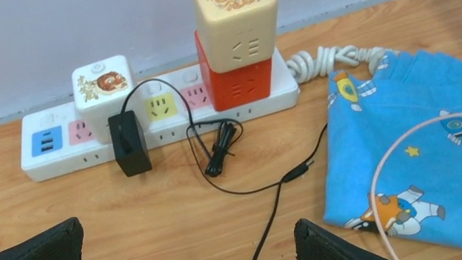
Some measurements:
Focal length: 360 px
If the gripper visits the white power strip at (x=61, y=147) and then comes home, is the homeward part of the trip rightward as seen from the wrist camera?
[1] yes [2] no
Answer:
1
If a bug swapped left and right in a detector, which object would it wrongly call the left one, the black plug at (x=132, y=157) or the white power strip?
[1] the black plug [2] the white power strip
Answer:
1
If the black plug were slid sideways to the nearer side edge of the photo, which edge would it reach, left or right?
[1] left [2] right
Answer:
1
